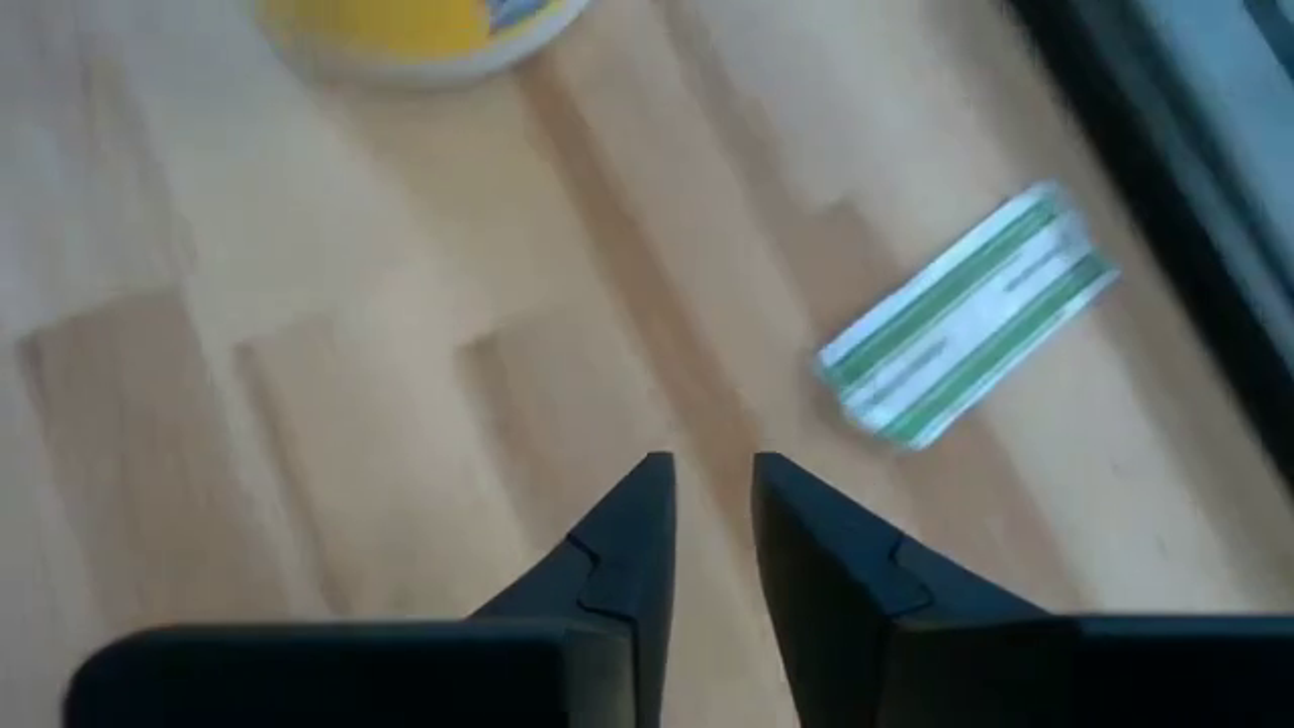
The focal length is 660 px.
Quick check: the green-striped packet wider than 9 centimeters? Format: JSON

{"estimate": false}

